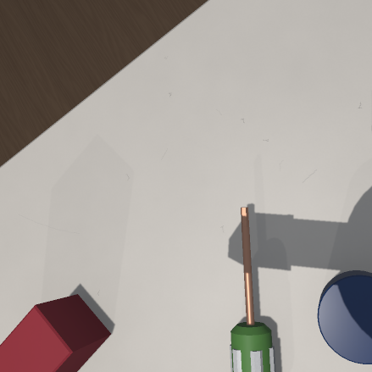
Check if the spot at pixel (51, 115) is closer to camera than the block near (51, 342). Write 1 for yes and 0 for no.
0

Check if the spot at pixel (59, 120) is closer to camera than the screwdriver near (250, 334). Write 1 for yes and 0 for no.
0

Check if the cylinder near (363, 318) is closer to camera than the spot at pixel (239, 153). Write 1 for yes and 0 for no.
1

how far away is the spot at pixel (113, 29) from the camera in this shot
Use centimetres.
about 101.1 centimetres

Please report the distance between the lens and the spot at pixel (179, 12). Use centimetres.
about 96.2 centimetres

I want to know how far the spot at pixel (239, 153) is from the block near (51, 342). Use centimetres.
about 13.3 centimetres

